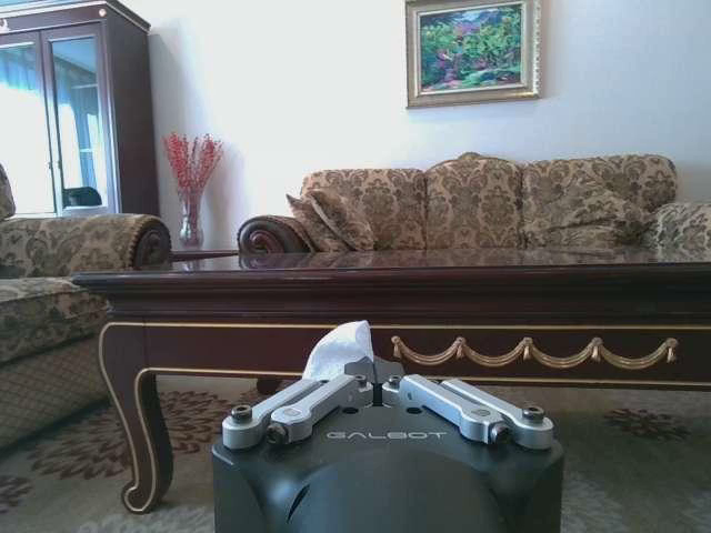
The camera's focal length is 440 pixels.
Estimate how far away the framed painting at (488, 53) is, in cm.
262.7
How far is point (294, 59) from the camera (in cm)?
287.2
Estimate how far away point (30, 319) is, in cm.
113.4
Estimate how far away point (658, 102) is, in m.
2.490
